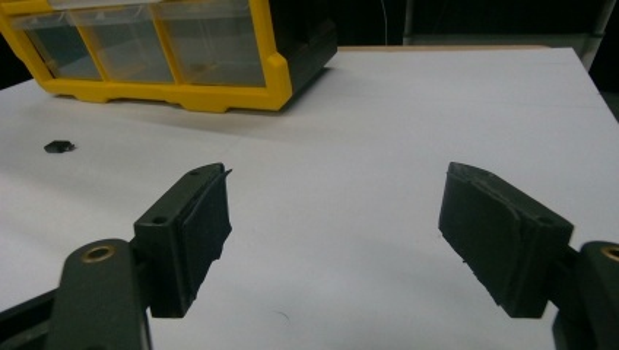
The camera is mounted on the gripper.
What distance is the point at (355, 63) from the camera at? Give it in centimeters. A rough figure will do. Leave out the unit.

41

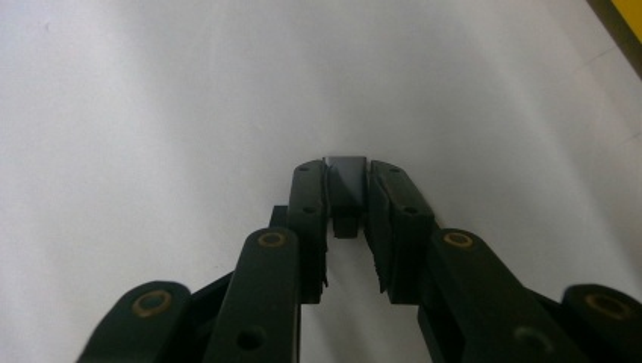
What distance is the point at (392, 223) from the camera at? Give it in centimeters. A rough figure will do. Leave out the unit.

8

